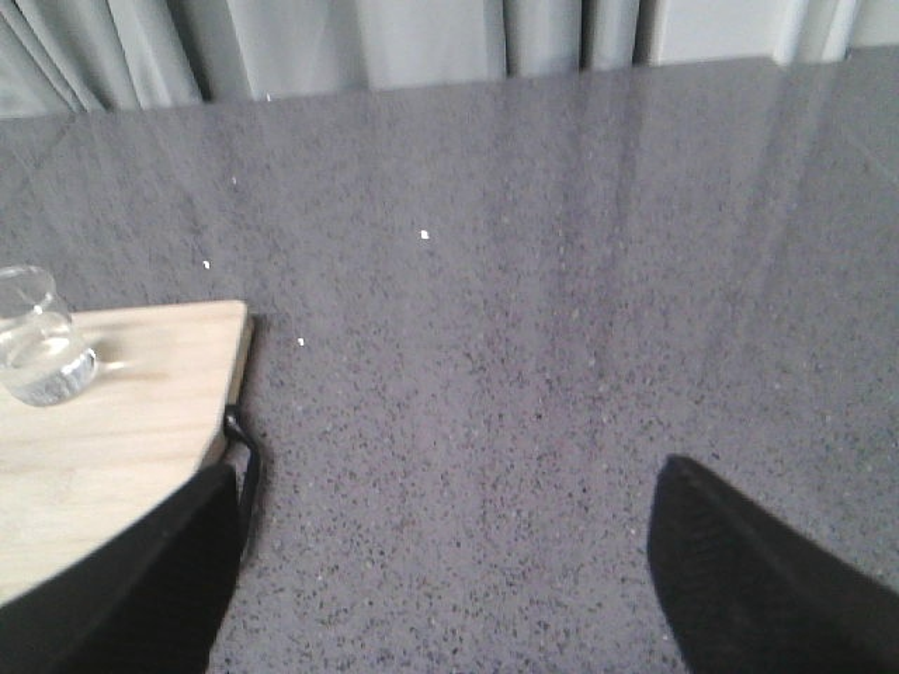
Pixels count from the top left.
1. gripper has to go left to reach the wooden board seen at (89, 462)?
yes
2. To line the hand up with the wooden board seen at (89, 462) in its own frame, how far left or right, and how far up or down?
left by 18.0 centimetres, down by 11.6 centimetres
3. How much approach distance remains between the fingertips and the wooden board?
~20.3 centimetres
